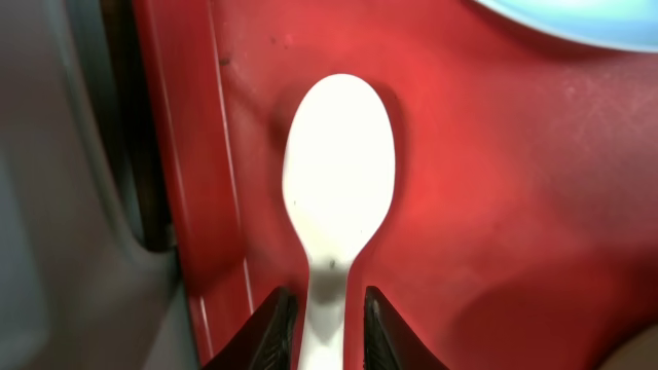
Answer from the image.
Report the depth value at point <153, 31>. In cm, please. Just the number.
9.0

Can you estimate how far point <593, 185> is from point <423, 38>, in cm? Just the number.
6.9

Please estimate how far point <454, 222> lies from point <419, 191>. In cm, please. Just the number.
1.6

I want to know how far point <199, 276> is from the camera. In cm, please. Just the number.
10.8

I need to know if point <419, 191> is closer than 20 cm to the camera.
Yes.

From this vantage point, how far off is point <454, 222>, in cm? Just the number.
10.9

